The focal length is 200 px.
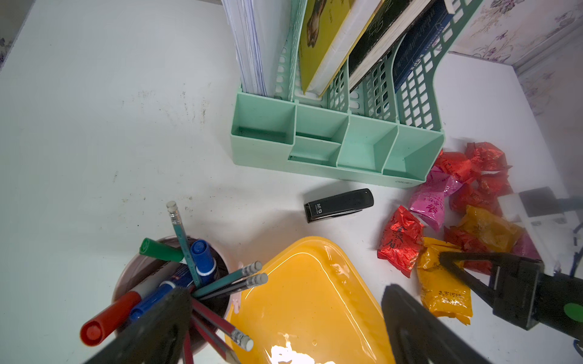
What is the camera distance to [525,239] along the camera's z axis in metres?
0.36

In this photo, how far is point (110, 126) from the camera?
31.8cm

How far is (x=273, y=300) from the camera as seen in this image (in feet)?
0.95

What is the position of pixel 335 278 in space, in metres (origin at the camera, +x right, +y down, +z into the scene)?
(0.070, 0.137, 0.303)

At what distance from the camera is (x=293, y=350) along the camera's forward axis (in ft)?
0.91

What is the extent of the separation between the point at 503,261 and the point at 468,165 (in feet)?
0.62

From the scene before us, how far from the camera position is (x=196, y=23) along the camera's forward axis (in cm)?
41.1

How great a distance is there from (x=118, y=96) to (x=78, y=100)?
0.181 feet

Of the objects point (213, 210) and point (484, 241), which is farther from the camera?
point (484, 241)

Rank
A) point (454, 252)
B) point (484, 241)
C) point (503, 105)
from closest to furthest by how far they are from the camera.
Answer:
point (454, 252)
point (484, 241)
point (503, 105)

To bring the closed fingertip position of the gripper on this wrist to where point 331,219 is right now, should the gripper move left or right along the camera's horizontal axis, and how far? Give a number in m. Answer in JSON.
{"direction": "right", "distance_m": 0.072}

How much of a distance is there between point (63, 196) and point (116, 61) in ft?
0.74

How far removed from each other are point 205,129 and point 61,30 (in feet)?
0.97

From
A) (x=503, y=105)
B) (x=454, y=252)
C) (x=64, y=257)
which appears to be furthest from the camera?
(x=503, y=105)

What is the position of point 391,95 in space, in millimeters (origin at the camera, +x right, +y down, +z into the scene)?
(171, -132, 339)

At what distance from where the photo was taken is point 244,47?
24.9cm

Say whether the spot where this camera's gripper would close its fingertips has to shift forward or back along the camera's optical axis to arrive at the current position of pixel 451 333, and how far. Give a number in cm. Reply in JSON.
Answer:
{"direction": "back", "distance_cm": 3.0}

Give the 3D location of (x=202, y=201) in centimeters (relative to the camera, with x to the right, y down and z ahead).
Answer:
(-13.0, 3.2, 31.1)

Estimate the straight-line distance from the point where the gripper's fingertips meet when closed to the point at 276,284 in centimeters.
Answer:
22.1

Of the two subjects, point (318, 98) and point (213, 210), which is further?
point (318, 98)

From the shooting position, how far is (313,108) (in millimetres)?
293

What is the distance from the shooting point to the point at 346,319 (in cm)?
29.8

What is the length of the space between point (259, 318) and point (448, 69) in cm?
68.0

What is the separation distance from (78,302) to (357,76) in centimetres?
51.7

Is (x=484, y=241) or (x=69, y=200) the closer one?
(x=69, y=200)

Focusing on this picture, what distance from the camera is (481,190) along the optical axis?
1.258 ft

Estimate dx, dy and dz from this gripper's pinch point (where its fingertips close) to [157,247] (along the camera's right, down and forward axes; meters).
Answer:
(-0.112, 0.004, 0.079)
